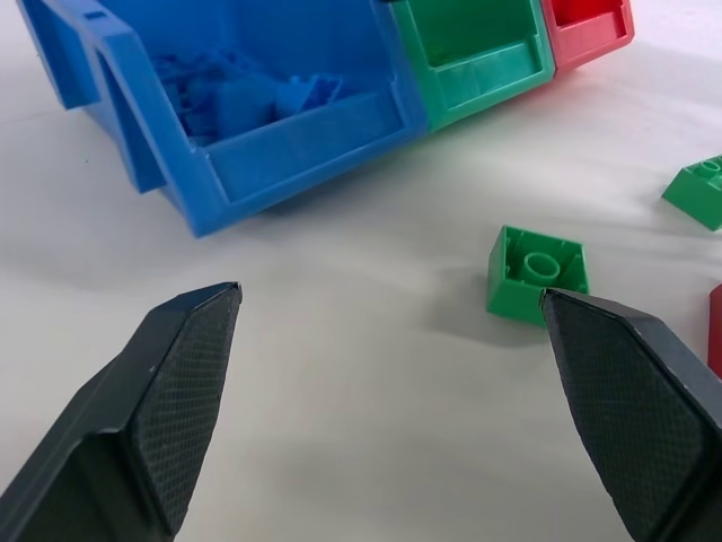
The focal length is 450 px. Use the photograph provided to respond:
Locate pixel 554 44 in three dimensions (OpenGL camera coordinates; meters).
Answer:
(0.120, 0.141, -0.272)

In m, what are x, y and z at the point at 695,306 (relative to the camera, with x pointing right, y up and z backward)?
(0.142, -0.014, -0.185)

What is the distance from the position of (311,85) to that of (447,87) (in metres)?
0.068

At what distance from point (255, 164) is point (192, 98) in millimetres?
100

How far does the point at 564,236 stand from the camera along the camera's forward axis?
208 millimetres

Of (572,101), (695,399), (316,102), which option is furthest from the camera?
(572,101)

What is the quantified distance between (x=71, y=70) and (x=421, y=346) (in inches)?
8.59

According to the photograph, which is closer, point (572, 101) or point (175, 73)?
point (175, 73)

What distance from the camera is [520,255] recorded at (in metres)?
0.178

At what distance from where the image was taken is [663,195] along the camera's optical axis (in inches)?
9.29

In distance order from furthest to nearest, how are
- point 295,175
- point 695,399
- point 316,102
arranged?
point 316,102 → point 295,175 → point 695,399

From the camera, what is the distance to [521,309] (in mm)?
165

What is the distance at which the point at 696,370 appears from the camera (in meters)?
0.064

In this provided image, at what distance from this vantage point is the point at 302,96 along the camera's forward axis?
0.736ft

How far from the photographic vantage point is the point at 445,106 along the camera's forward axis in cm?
21.4

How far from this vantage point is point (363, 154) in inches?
7.50

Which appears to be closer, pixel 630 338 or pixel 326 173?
pixel 630 338

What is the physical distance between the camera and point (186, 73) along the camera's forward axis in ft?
0.811

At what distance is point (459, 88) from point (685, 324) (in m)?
0.148

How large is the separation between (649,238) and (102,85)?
245 millimetres

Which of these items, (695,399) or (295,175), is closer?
(695,399)

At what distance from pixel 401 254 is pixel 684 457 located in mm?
138

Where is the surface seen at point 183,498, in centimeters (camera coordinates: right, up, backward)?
(-2.8, -3.6, -7.0)
